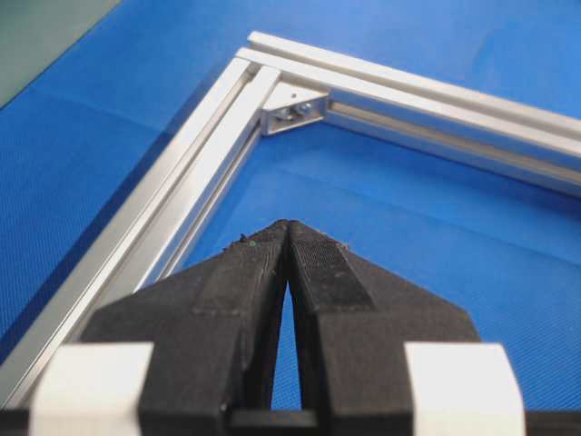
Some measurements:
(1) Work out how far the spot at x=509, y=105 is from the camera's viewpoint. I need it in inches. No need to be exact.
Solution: 13 inches
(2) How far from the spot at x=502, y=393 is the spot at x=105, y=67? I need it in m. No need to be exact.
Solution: 0.36 meters
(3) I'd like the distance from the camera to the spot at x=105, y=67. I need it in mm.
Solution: 372 millimeters
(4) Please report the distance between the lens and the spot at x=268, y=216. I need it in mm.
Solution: 299 millimeters
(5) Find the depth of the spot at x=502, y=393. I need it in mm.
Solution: 64 millimeters
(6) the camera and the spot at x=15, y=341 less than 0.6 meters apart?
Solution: yes
